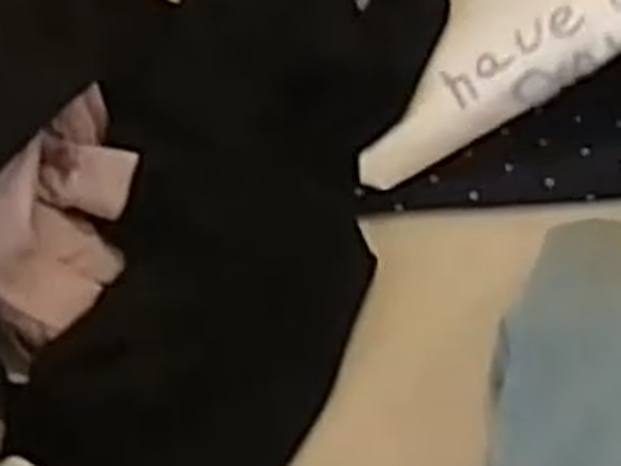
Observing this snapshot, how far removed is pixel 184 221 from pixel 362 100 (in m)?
0.099

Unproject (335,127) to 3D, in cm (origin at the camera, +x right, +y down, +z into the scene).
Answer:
(1.2, -4.9, 56.3)

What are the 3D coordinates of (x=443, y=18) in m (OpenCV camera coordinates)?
(0.063, -0.102, 0.571)

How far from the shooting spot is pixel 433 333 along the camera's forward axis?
54.0cm

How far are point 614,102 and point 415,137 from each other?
104mm

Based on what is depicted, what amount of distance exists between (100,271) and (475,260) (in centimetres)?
16.7

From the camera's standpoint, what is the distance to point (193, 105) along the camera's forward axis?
1.807ft

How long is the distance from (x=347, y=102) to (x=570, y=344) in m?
0.160

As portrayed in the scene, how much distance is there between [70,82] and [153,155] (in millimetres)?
63

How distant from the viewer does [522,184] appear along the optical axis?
56.4 cm

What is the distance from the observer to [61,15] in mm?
507

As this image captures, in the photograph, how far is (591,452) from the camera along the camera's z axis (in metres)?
0.458

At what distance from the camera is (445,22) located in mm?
571

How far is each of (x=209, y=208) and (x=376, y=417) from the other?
117mm

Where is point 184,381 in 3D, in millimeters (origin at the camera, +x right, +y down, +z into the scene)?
(-54, 64, 535)

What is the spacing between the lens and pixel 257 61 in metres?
0.559

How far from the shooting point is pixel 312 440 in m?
0.526

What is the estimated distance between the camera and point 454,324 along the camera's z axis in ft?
1.774
